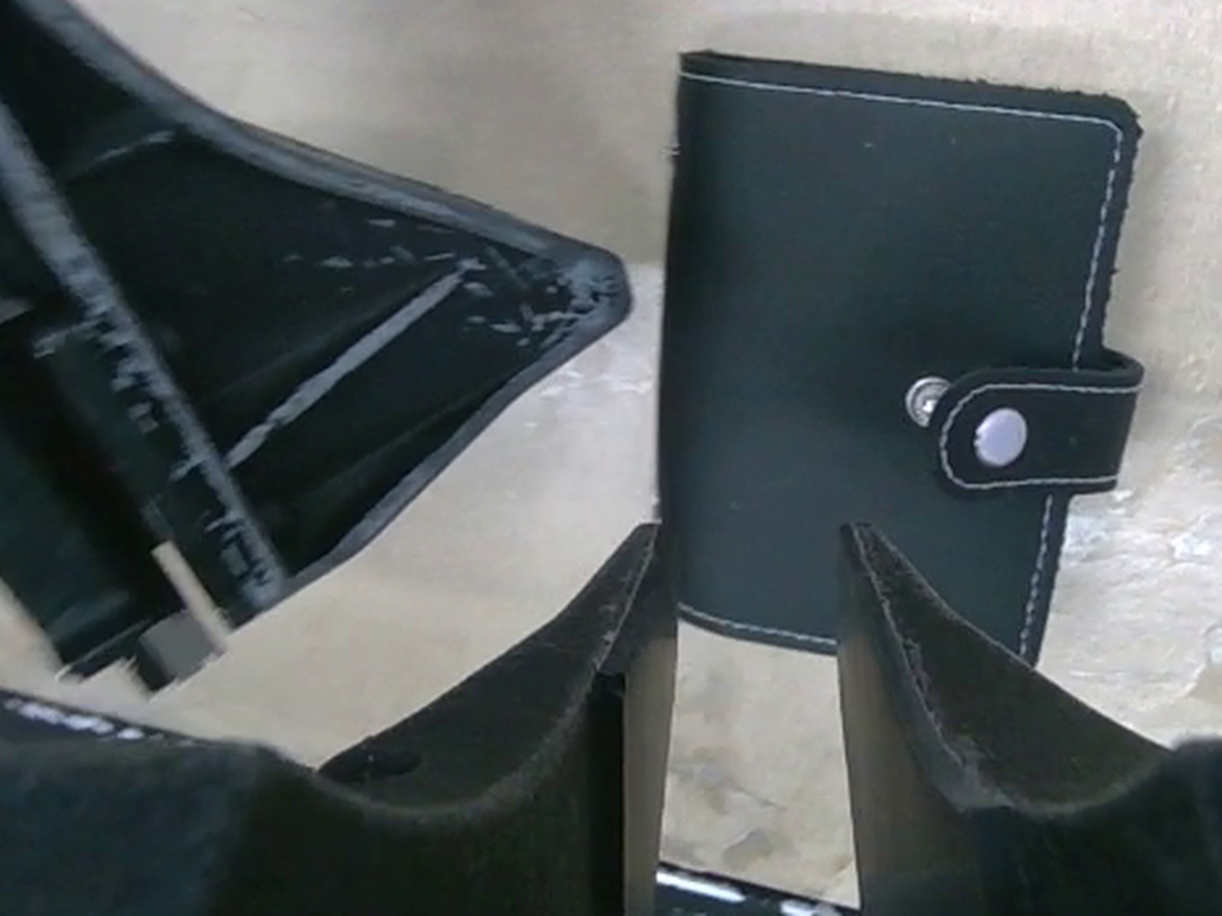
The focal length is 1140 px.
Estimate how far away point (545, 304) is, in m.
0.188
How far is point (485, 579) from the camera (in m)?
0.256
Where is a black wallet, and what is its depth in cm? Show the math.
Position in the image: (896, 391)
Edge pixels: (664, 346), (1139, 378)
Apparent size = √((1139 - 664)² + (378 - 346)²) = 476 px
Actual size ≈ 8.2 cm
Depth = focal length · actual size / apparent size = 1140 · 8.2 / 476 = 19.6 cm
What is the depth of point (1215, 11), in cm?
17.8
